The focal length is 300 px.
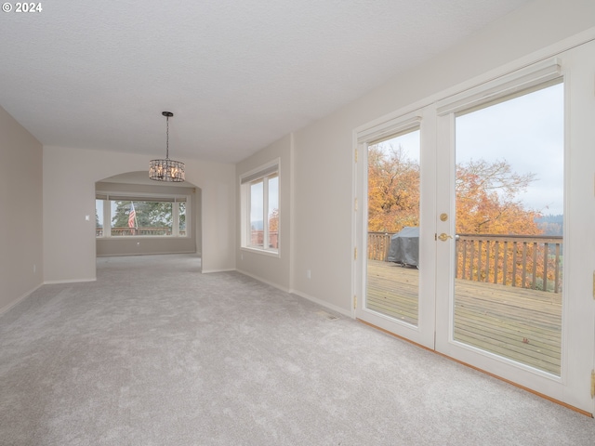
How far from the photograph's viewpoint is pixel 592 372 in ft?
5.33

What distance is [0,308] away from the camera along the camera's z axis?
348cm

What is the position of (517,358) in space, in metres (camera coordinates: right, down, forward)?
(1.57, 0.97, 2.14)

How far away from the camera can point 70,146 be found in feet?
17.4

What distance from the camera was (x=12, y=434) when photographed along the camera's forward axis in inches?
57.9

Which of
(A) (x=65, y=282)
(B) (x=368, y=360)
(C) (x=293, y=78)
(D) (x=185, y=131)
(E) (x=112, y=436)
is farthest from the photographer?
(A) (x=65, y=282)

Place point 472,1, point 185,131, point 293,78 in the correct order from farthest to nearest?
point 185,131 → point 293,78 → point 472,1

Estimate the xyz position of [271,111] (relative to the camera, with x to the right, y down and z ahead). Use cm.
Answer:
(-33, -139, 374)

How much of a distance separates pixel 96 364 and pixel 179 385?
784 millimetres

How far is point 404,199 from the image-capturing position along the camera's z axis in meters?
3.00

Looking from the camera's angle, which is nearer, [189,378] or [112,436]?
[112,436]

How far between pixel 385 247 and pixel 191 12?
275 cm

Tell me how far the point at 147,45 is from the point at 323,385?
2798 millimetres

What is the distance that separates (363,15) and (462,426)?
252 centimetres

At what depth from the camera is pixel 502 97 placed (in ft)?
6.85

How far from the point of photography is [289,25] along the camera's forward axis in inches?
82.8

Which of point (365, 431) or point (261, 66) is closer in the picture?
point (365, 431)

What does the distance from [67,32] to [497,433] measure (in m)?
3.65

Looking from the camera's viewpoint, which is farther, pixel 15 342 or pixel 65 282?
pixel 65 282

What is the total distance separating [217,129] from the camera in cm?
441

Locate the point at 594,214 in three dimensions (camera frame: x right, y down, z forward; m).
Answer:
(1.61, -0.05, 1.62)

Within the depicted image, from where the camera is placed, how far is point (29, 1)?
188 centimetres

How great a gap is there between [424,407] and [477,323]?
1.35m
